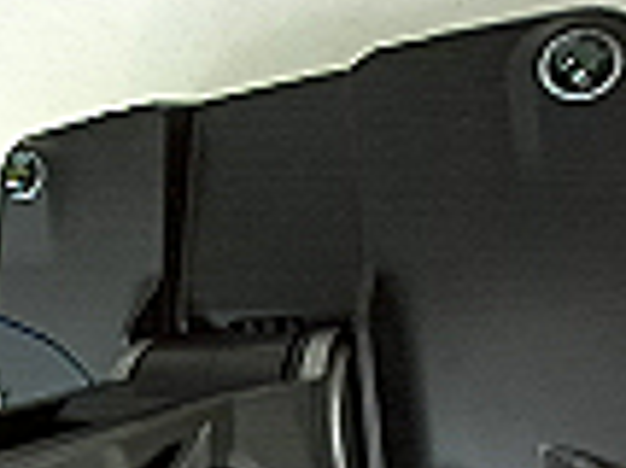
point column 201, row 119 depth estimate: 551 millimeters.
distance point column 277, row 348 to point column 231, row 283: 146 millimeters.
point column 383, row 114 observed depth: 433 millimeters.
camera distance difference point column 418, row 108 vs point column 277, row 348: 71 millimeters.
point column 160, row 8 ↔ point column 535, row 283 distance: 743 millimeters.
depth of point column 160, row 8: 852 millimeters.
